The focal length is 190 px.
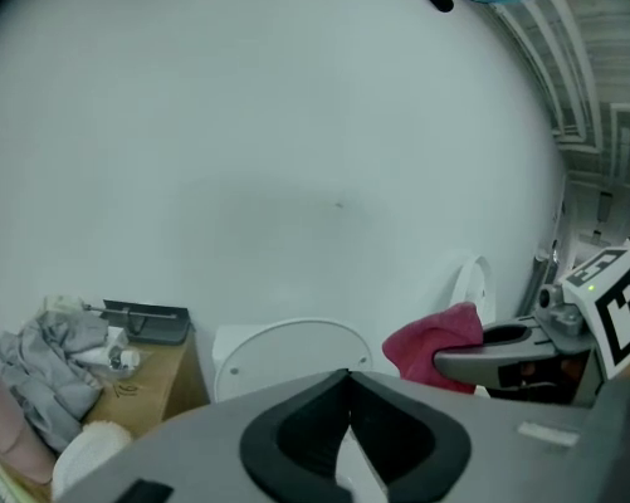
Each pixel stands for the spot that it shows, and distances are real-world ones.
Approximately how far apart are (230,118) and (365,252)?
1.756 ft

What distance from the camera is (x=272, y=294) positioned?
0.55 meters

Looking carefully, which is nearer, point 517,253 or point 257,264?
point 257,264

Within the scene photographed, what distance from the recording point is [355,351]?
1.227 feet

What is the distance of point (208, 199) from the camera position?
1.506ft

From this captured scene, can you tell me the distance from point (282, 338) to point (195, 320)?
34.9 centimetres

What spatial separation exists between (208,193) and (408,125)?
64.1cm

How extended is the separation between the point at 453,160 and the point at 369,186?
0.42 m

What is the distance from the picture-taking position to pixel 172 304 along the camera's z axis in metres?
0.48

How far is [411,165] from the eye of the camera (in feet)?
1.90

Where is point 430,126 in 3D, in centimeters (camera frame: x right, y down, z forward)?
(40.0, -47.4, 56.3)

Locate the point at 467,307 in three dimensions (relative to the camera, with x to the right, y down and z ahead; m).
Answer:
(0.135, 0.047, 0.132)

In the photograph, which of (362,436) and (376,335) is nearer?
(362,436)

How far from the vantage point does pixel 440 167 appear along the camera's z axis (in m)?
0.61

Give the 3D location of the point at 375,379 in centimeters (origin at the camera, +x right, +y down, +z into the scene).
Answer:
(3.2, 7.0, 8.6)

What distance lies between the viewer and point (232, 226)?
488 mm

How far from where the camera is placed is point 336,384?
3.29 inches

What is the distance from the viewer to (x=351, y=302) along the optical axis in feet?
2.04

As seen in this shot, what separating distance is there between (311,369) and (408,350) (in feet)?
0.86

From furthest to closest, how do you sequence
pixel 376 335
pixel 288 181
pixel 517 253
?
pixel 517 253, pixel 376 335, pixel 288 181

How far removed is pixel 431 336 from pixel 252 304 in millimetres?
500

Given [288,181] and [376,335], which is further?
[376,335]

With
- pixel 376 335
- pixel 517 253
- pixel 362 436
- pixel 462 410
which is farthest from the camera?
pixel 517 253
